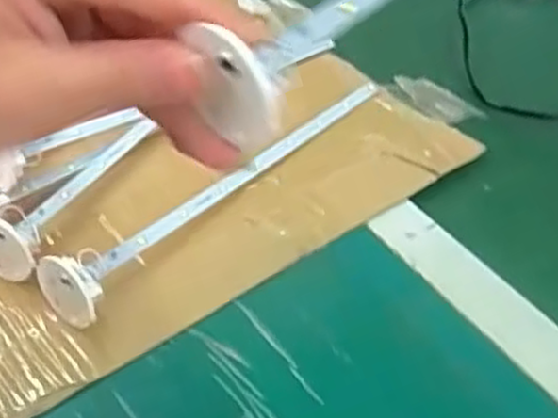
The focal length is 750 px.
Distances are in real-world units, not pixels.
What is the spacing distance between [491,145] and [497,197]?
0.164 feet

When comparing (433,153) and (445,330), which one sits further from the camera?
(433,153)

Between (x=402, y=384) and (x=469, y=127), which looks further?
(x=469, y=127)

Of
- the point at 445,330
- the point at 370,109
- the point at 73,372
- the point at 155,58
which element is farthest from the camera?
the point at 370,109

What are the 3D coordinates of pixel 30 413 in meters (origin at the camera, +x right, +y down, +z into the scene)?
(-0.113, 0.094, 0.336)

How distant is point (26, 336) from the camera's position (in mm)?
365

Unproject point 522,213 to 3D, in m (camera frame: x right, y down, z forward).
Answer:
(0.156, 0.003, 0.496)

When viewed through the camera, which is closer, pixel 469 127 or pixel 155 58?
pixel 155 58

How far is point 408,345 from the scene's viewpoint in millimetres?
392

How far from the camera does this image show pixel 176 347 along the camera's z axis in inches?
14.73

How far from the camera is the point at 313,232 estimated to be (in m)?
0.44

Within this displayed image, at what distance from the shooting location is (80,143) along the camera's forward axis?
45.0 centimetres

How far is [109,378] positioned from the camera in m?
0.35

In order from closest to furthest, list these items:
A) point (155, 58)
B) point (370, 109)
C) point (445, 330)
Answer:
point (155, 58), point (445, 330), point (370, 109)

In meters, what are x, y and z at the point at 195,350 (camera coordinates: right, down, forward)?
(-0.042, 0.071, 0.375)

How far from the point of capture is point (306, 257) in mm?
427

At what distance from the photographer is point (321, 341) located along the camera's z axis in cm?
38.6

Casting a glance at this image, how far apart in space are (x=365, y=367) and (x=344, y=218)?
0.10 meters

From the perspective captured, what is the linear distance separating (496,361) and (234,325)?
0.13 metres

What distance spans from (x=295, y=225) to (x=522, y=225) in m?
0.15

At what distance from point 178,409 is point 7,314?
10.2 cm

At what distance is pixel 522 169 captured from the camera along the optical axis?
52.7cm

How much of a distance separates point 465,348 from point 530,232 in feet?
0.40
